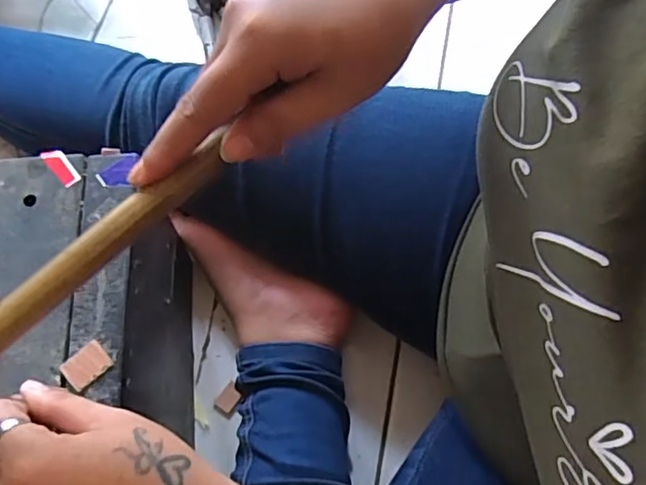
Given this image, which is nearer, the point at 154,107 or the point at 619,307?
the point at 619,307

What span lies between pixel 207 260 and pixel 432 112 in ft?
0.758

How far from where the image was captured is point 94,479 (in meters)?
0.237

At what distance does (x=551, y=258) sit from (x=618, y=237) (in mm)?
26

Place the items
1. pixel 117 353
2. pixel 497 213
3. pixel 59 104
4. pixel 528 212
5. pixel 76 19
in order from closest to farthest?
pixel 528 212 < pixel 497 213 < pixel 117 353 < pixel 59 104 < pixel 76 19

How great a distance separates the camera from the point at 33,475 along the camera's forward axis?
0.230 m

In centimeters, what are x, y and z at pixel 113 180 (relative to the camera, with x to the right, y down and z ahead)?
(-13.4, -4.0, 36.7)

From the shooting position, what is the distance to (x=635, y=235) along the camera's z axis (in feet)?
0.612

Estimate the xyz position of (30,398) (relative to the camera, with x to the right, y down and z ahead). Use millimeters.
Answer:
(-144, 77, 282)

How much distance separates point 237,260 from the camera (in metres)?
0.509

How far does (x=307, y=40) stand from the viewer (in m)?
0.219

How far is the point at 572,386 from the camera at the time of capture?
7.80 inches

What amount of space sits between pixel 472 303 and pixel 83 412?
230 millimetres

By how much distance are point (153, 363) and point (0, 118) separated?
0.908ft

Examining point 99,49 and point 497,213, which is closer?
point 497,213

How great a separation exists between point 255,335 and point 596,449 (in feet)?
1.110

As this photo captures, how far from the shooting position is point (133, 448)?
249 mm

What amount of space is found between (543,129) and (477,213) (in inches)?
7.07

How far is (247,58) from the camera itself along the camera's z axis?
220 mm

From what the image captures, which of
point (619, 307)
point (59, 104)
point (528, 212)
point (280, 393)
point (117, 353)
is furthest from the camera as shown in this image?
point (59, 104)

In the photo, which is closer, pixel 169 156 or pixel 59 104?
pixel 169 156

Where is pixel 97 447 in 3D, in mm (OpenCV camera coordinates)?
(-97, 87, 245)

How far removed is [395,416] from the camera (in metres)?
0.520
